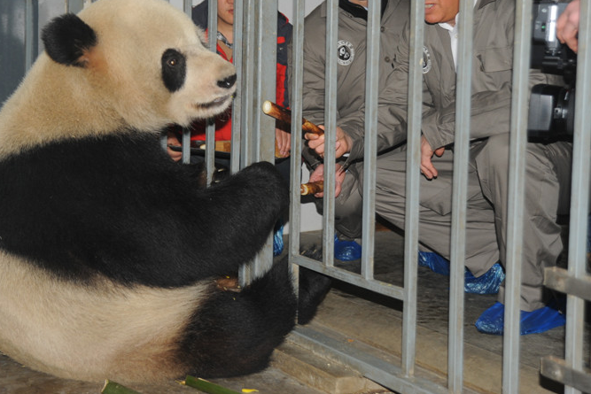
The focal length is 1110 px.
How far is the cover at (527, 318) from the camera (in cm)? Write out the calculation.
Endpoints: (479, 316), (564, 324)
Actual size: about 19.9 cm
Apparent size = sqrt((564 - 479)^2 + (324 - 316)^2) = 85 px
Depth = focal length * actual size / apparent size = 1110 * 19.9 / 85 = 259.9 cm
